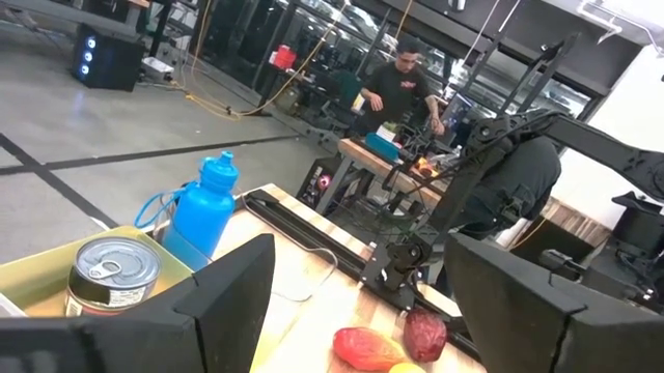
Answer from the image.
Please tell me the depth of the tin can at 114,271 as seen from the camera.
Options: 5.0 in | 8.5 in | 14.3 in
14.3 in
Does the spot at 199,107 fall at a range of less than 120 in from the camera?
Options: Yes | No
No
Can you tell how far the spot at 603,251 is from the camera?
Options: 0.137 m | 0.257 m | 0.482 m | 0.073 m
0.482 m
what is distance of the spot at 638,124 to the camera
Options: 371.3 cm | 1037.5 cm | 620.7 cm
371.3 cm
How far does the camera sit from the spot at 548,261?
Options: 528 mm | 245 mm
528 mm
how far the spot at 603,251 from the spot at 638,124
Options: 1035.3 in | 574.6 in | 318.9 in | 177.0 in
177.0 in
